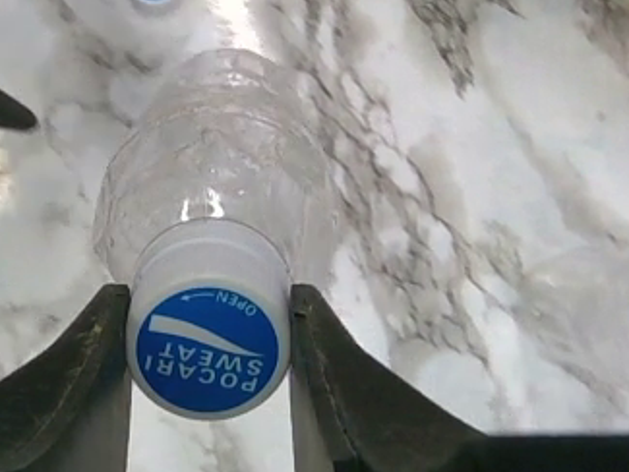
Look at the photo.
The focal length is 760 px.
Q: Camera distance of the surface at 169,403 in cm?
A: approx. 8.8 cm
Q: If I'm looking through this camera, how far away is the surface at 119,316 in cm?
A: approx. 12.6 cm
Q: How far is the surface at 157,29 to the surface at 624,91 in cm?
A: approx. 26.7 cm
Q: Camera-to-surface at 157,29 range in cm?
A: approx. 41.3 cm
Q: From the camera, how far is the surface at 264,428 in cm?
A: approx. 8.1 cm
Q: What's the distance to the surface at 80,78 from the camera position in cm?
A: approx. 40.8 cm
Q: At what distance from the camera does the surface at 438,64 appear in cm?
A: approx. 43.2 cm
